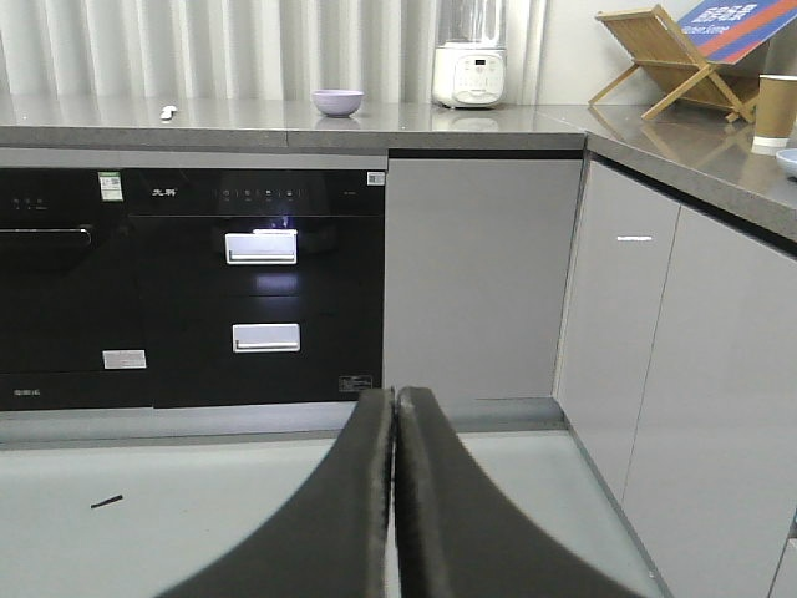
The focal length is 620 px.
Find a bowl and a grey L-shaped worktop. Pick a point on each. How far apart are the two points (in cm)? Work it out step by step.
Bowl: at (339, 101), depth ≈ 154.0 cm
Grey L-shaped worktop: at (473, 125), depth ≈ 150.8 cm
Difference across the image ≈ 33.7 cm
Depth difference = 154.0 − 150.8 = 3.2 cm
Total distance = √(difference across the image² + depth difference²) = √(33.7² + 3.2²) = 33.9 cm
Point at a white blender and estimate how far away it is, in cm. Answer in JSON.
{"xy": [467, 62], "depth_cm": 175.2}
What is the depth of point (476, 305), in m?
1.581
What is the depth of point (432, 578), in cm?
6.2
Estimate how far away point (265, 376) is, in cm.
161.2
